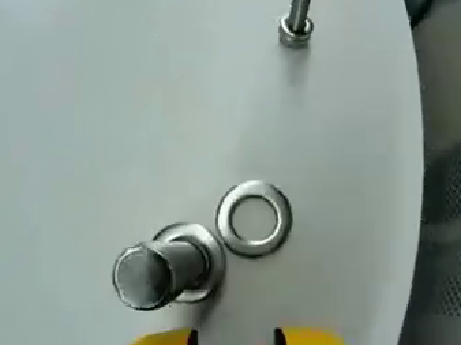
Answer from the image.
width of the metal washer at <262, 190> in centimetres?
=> 3.8 centimeters
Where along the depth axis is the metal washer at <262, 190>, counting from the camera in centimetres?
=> 14.6 centimeters
